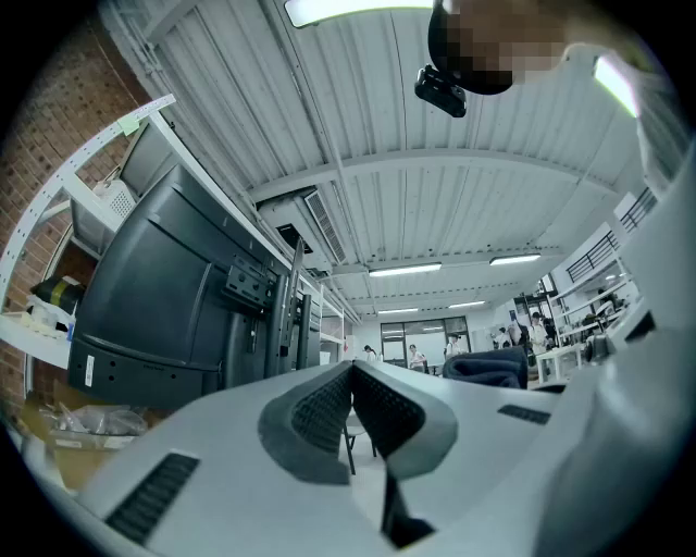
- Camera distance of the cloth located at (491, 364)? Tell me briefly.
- Depth: 10 centimetres.
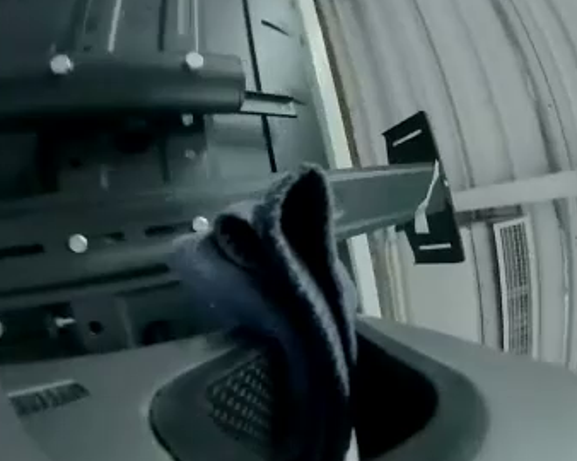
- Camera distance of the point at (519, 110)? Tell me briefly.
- Depth: 90 centimetres.
